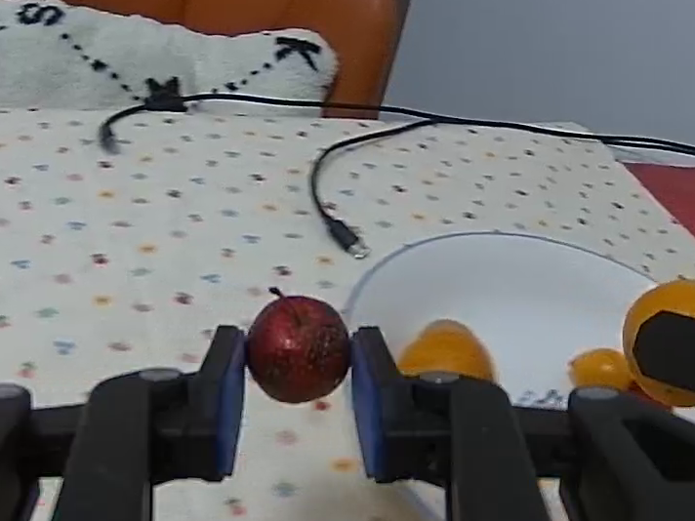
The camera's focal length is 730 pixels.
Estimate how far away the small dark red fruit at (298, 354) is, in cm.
15.5
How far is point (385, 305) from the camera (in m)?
0.289
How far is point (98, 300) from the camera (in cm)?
30.0
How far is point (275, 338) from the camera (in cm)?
14.9
